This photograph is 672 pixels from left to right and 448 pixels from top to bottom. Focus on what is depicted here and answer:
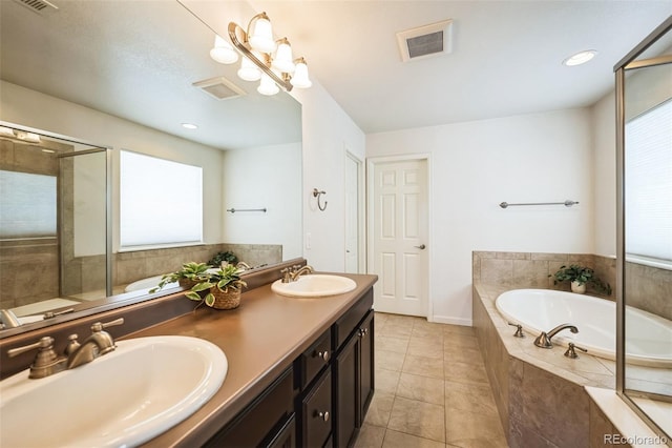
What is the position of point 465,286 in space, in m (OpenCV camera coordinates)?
(1.53, 0.74, 3.09)

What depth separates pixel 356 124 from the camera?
3.13 m

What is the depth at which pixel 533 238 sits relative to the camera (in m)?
2.86

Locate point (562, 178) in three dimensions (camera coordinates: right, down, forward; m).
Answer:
(2.39, -0.48, 2.77)

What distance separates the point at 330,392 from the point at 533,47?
2.42m

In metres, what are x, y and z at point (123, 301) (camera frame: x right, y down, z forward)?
(-0.69, 0.25, 0.85)

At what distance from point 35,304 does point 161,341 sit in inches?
12.6

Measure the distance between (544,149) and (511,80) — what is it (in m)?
1.07

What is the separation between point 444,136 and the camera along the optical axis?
3.17 metres

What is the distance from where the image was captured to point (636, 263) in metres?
1.18

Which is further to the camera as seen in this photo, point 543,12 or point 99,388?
point 543,12

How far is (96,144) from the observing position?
2.68 feet

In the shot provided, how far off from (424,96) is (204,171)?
214 cm

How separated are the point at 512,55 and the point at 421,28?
31.0 inches

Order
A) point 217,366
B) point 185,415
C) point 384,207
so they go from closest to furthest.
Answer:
point 185,415, point 217,366, point 384,207

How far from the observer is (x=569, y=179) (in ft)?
9.01

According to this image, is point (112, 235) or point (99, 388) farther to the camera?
point (112, 235)

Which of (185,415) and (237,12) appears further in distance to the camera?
(237,12)

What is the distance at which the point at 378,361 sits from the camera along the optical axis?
2322 millimetres

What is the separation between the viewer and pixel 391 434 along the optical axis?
1.53 metres

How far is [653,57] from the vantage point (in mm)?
1074

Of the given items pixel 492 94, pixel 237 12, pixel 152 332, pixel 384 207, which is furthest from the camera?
pixel 384 207

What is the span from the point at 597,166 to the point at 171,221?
144 inches
